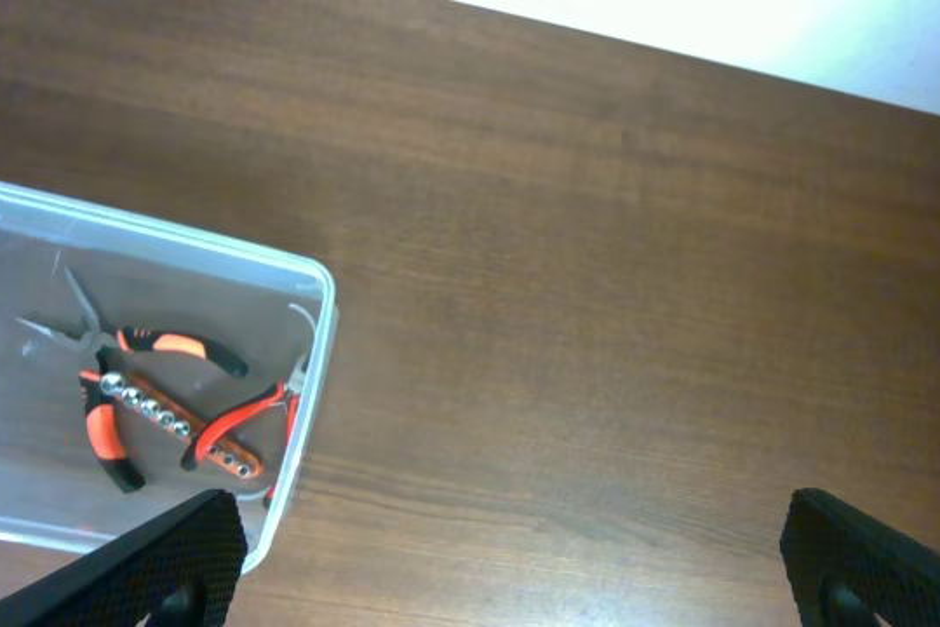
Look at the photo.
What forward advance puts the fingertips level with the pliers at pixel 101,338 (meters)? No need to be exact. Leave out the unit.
0.29
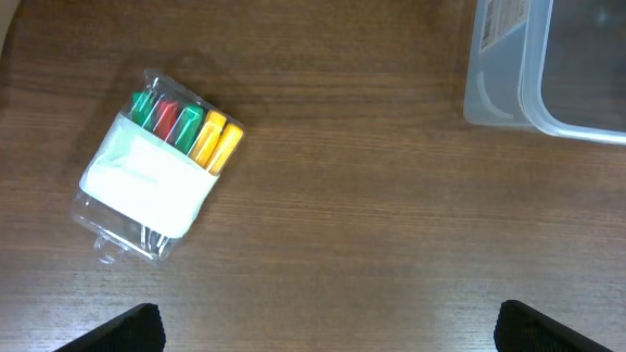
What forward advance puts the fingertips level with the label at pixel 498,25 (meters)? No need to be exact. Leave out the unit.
0.16
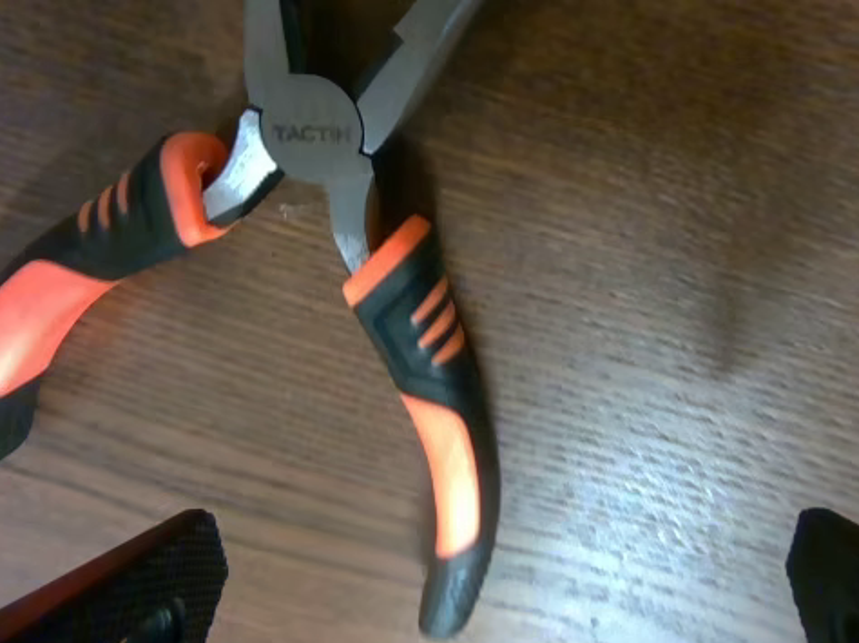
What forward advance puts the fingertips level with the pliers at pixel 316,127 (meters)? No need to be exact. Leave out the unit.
0.02
